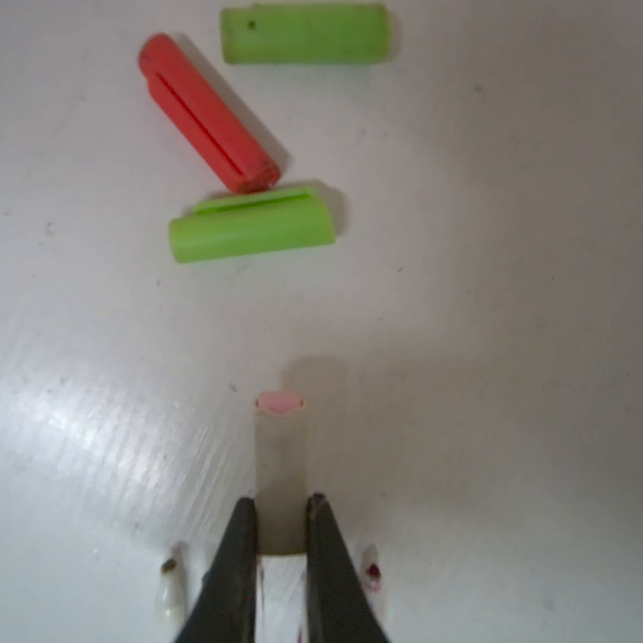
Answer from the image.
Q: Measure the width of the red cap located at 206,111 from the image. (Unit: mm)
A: approximately 12 millimeters
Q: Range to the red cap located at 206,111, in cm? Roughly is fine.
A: approximately 9 centimeters
